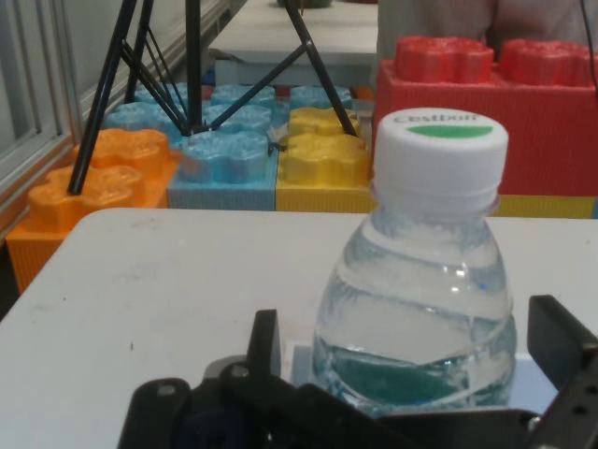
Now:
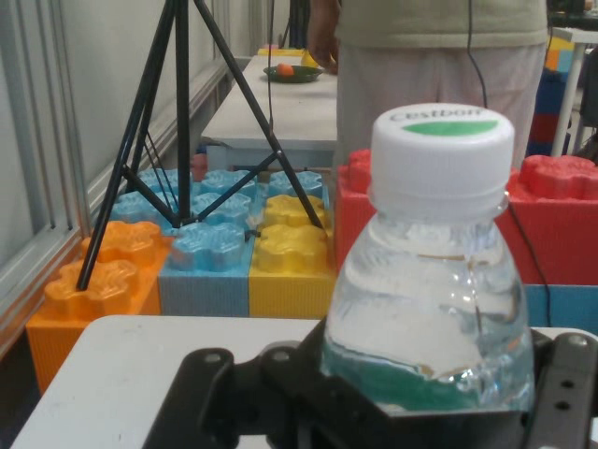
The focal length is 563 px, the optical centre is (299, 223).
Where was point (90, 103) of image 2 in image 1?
[80, 0]
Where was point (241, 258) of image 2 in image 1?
[265, 170]
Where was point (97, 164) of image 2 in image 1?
[92, 75]
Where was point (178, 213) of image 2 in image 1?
[188, 121]
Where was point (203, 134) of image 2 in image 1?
[211, 46]
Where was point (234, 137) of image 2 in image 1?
[246, 49]
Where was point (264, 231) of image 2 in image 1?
[292, 140]
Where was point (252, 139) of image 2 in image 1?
[268, 52]
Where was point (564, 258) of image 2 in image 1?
out of view
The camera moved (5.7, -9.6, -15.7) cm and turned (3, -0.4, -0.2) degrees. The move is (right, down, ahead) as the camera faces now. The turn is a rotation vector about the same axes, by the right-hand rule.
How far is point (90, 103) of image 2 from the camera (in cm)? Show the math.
Same point in image 1: (80, 0)
Lens distortion: small
Corrected for the turn = (80, 0) rotated by (-3, 0.4, 0.2) degrees = (89, 33)
Parallax in y = 33 - 103 = -70 px
Pixels from centre = 33 - 223 = -190 px
Depth = (focal length * move down - pixels from centre * move ahead) / parallax = (563 * (-9.6) - (-190) * (-15.7)) / (-70) = (-5404.8 - 2983) / (-70) = -8387.8 / (-70) = 119.8 cm
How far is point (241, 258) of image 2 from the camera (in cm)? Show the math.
Same point in image 1: (265, 170)
Lens distortion: small
Corrected for the turn = (265, 170) rotated by (-3, 0.4, 0.2) degrees = (269, 200)
Parallax in y = 200 - 258 = -58 px
Pixels from centre = 200 - 223 = -23 px
Depth = (focal length * move down - pixels from centre * move ahead) / parallax = (563 * (-9.6) - (-23) * (-15.7)) / (-58) = (-5404.8 - 361.1) / (-58) = -5765.9 / (-58) = 99.4 cm
